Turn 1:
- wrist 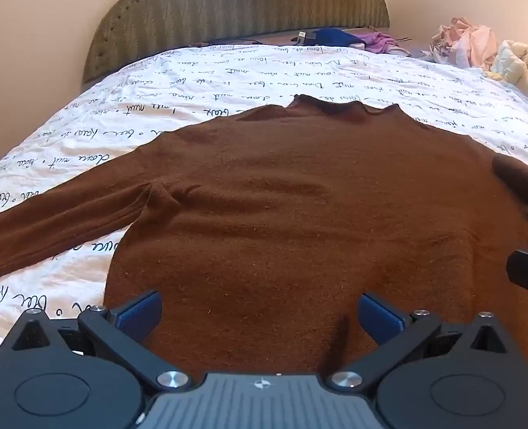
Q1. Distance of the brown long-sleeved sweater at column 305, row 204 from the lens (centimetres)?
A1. 24.9 cm.

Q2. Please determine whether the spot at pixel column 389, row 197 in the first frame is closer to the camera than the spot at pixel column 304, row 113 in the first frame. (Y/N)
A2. Y.

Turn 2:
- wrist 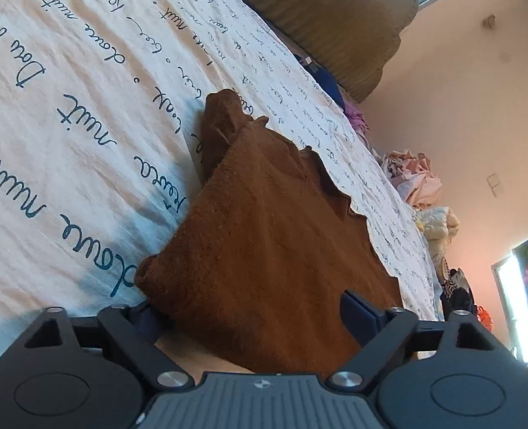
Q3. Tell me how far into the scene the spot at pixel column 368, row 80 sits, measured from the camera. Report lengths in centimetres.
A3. 197.6 cm.

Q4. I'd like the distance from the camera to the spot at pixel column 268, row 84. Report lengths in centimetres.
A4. 44.1 cm.

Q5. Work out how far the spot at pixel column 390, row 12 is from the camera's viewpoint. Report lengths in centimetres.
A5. 126.9 cm.

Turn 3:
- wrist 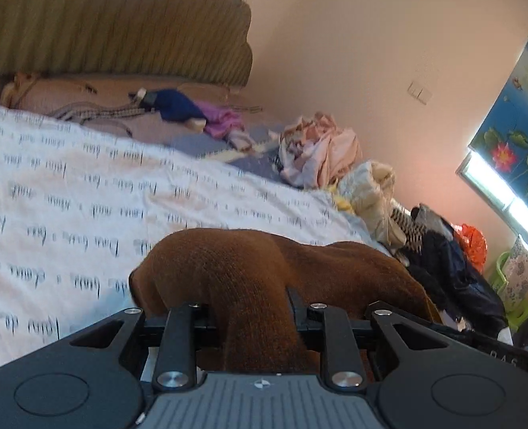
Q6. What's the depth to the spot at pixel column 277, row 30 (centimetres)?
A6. 202.4 cm.

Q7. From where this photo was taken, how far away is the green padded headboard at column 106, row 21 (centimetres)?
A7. 79.6 cm.

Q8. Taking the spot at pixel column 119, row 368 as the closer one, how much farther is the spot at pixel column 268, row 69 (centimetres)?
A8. 208.7 cm.

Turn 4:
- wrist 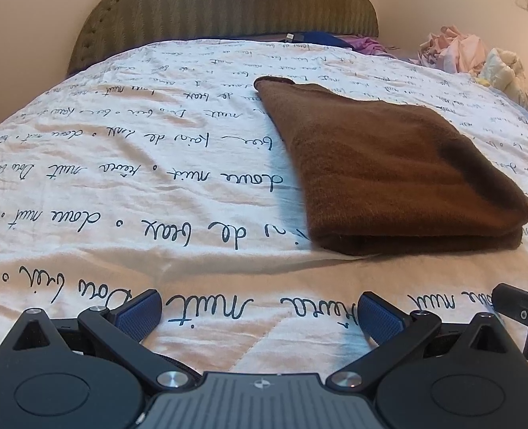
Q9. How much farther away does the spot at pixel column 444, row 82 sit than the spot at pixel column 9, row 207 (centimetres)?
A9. 40.6 cm.

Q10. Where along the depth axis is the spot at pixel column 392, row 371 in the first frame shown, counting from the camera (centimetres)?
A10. 6.2 cm.

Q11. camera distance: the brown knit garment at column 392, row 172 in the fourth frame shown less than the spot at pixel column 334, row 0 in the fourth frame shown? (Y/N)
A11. Y.

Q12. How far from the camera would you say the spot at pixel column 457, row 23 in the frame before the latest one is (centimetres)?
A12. 150.7 cm.

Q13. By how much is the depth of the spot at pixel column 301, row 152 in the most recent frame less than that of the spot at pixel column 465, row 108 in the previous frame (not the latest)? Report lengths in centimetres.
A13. 149.3 cm.

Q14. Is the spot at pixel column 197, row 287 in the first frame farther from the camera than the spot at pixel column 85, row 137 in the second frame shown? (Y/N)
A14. Y.

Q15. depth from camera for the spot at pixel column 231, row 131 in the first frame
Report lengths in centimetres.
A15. 34.6 cm.

